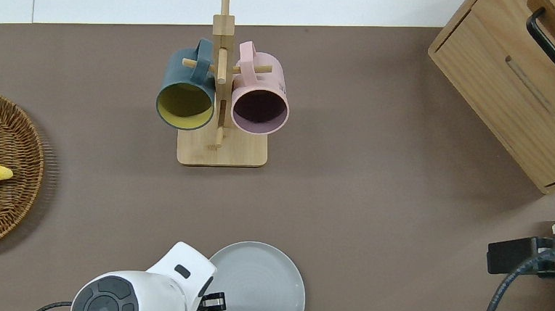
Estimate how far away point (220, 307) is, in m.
0.739
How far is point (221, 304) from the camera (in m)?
0.739
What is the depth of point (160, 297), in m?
0.533
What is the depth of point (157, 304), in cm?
52.2
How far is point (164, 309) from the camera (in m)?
0.538
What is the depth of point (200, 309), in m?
0.701
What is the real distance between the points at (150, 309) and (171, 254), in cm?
14.4
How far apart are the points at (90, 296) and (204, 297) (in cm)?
25.1
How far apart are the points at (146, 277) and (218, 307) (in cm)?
22.7
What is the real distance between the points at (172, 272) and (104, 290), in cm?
14.4
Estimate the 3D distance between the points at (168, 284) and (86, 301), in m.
0.123
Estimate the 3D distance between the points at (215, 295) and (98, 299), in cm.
27.5
